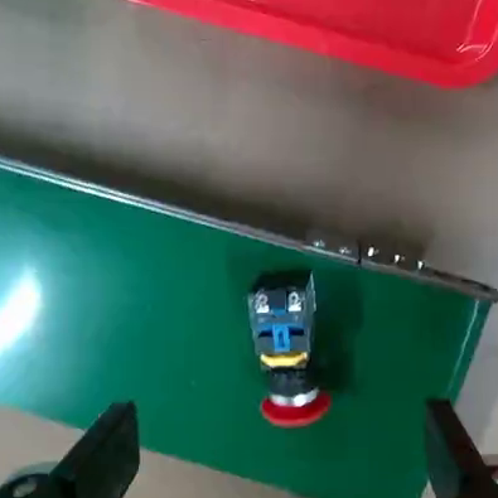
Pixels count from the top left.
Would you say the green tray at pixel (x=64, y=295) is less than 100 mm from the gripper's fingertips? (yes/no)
no
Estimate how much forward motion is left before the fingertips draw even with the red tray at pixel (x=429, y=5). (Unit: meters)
0.171 m along the approach axis.
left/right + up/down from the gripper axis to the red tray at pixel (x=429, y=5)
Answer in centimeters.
It's 8.2 cm right and 18.0 cm up.
